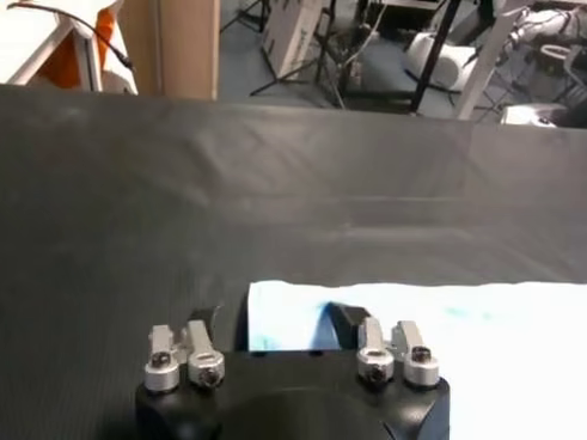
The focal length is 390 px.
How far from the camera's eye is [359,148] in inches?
15.31

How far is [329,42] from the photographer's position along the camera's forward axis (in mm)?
2107

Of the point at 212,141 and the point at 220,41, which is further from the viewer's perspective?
the point at 220,41

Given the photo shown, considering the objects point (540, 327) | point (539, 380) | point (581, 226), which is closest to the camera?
point (539, 380)

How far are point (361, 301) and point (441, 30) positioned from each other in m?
2.25

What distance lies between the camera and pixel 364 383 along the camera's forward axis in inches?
6.12

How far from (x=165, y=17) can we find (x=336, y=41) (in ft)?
3.26

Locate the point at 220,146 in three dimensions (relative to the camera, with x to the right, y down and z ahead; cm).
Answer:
(-6.7, -6.6, 35.2)

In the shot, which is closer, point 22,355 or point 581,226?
point 22,355

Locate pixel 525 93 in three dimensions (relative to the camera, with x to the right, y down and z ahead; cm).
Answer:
(167.4, -91.4, 296.4)

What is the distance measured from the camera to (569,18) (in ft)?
5.76

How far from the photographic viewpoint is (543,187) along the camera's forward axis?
392mm

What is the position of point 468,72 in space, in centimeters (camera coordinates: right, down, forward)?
(111.1, -94.4, 259.4)

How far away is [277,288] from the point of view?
0.798ft

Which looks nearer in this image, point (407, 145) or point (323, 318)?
point (323, 318)

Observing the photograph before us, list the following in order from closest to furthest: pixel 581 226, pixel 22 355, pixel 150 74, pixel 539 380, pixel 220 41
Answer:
pixel 22 355 → pixel 539 380 → pixel 581 226 → pixel 150 74 → pixel 220 41

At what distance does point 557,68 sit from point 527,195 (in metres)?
2.96

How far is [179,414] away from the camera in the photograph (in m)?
0.14

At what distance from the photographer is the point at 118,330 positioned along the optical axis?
207mm

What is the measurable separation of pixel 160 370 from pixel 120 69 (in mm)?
954

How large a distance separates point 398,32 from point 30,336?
12.961ft

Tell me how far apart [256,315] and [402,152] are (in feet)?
0.78

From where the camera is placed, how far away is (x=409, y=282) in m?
0.27
